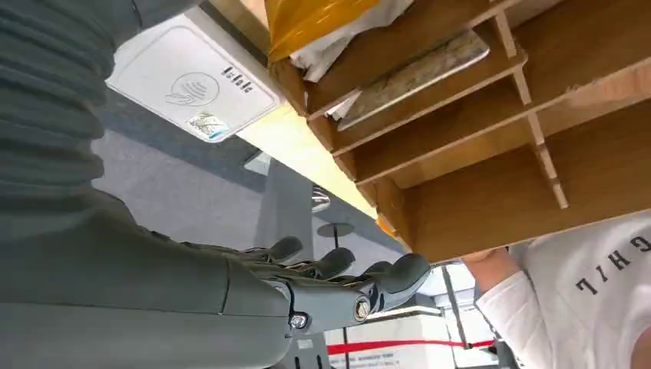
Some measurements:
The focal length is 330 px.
Q1. What depth would a depth sensor at the camera report for the spot at pixel column 268, row 117? Answer in a sentence.
A1. The spot at pixel column 268, row 117 sits about 0.292 meters away.

Q2. the depth at the spot at pixel column 390, row 244? Tell me briefly.
A2. 2.984 meters or so.

Q3. depth from camera for the spot at pixel column 282, row 77
Tell me briefly.
A3. Roughly 0.169 meters.

